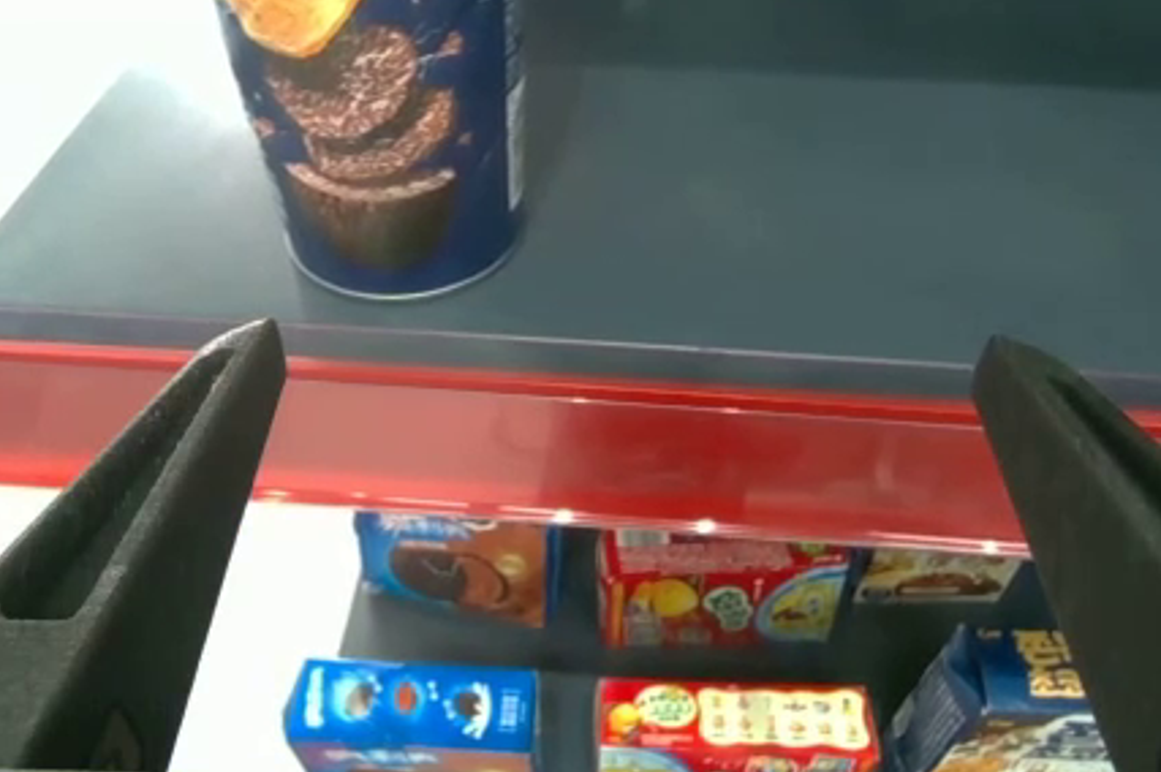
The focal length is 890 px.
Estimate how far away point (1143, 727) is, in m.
0.089
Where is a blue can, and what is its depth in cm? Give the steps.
Pixel: (379, 88)
Endpoints: (246, 104), (515, 104)
Apparent span = 515 - 246 = 269 px
Real span ≈ 6.0 cm
Distance = focal length × real span / apparent span = 890 × 6.0 / 269 = 19.9 cm
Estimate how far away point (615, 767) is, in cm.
47.8
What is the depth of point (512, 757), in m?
0.465
